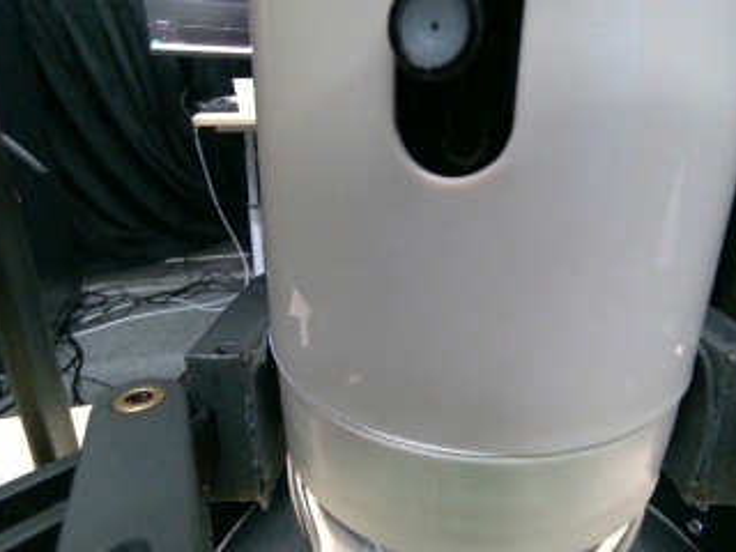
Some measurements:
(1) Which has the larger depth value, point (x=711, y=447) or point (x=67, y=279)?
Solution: point (x=67, y=279)
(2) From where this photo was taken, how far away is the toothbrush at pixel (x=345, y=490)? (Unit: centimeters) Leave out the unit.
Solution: Toothbrush not visible
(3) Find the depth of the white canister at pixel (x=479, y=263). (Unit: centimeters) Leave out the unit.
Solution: 5.2
